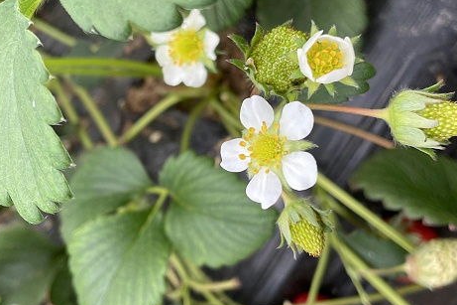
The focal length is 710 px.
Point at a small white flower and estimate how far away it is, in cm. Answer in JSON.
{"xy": [272, 150], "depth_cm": 17.8}
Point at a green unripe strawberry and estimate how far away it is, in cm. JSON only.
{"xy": [441, 261], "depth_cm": 20.4}
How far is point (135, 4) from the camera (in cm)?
15.2
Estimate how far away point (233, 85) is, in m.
0.269
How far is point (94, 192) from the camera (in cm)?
24.9
